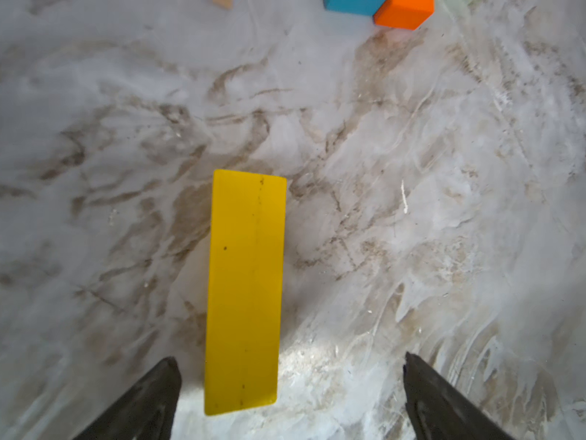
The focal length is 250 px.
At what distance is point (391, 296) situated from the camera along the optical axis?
141mm

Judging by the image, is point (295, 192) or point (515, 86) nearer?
point (295, 192)

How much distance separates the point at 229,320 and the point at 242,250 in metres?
0.026

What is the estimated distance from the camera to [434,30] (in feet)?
0.496

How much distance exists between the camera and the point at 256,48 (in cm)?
11.3

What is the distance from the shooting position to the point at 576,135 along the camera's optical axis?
20.8 centimetres

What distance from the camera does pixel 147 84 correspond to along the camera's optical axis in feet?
0.320

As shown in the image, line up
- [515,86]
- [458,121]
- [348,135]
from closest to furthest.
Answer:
[348,135] < [458,121] < [515,86]

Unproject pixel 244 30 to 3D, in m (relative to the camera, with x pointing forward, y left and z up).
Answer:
(0.111, 0.021, 0.078)

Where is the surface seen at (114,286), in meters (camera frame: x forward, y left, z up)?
(0.093, 0.068, -0.024)

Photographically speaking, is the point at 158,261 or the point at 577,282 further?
the point at 577,282

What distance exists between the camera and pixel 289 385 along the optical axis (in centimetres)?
11.9

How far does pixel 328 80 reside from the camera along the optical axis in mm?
126

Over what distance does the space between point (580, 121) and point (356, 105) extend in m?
0.219

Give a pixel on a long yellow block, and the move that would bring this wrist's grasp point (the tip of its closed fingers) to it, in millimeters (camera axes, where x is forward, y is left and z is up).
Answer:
(244, 289), offset (3, 18, 28)

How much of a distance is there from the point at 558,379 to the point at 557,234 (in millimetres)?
115

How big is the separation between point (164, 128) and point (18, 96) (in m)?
0.044

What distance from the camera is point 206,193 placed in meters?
0.105
